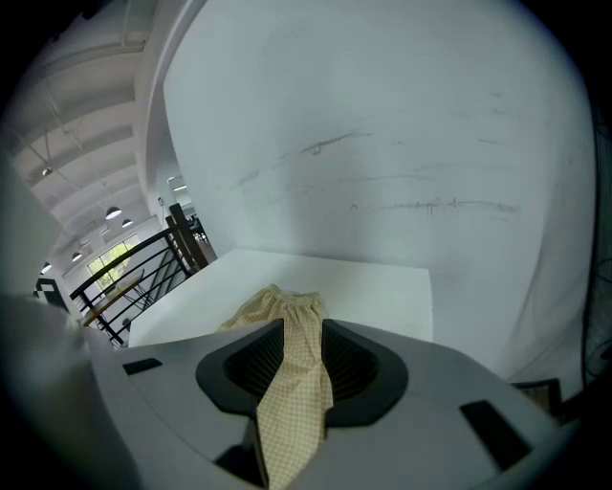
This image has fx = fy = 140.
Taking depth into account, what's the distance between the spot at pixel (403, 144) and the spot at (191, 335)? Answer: 61.5 cm
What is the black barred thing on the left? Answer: It is a metal railing.
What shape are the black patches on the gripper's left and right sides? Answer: They are roughly rectangular.
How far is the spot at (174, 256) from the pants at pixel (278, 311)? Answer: 226.5 cm
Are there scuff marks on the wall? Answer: Yes, several dark ones.
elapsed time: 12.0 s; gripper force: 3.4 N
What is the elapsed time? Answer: 12.0 s
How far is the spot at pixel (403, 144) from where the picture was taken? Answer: 20.0 cm
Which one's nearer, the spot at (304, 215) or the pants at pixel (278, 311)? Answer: the pants at pixel (278, 311)
